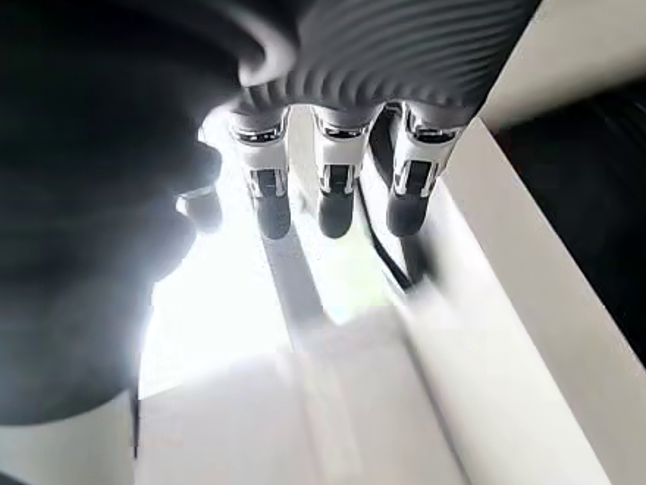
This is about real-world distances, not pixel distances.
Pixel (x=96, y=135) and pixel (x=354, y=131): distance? 114mm.
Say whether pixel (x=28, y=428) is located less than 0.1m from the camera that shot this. Yes.
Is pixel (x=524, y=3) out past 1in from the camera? Yes.
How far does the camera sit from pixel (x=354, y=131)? 160mm.
